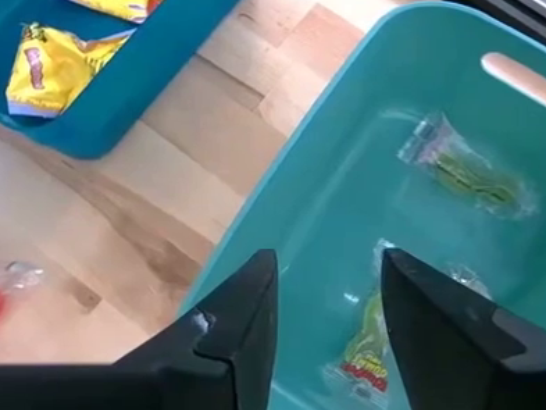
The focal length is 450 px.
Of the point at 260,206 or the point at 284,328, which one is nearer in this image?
the point at 260,206

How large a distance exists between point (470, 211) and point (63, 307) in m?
0.224

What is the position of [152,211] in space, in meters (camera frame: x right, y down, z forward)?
(-0.066, 0.004, 0.254)

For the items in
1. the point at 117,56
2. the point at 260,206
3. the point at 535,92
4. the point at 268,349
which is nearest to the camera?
the point at 268,349

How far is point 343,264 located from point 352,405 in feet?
0.232

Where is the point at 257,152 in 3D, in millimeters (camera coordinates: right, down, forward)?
(-8, -31, 262)

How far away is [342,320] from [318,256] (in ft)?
0.117

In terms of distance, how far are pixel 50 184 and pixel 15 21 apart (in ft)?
0.354

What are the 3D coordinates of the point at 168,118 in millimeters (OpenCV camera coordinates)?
(-60, -50, 267)

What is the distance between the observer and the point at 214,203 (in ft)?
0.836

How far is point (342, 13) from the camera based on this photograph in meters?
0.284

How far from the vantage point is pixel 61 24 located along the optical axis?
0.918 ft

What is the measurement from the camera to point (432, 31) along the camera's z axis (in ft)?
0.672

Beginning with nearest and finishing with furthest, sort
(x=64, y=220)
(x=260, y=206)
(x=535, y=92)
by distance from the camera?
1. (x=260, y=206)
2. (x=535, y=92)
3. (x=64, y=220)

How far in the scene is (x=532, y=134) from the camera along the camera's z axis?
224 mm

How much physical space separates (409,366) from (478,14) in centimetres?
16.8

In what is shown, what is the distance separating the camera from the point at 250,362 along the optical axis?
2.66 inches

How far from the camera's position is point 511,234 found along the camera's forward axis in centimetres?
24.2

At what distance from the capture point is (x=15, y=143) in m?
0.263

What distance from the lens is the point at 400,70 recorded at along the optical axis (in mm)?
230

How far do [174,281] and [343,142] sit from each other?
0.119 metres

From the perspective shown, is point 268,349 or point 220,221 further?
point 220,221

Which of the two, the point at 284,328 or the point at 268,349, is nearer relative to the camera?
the point at 268,349
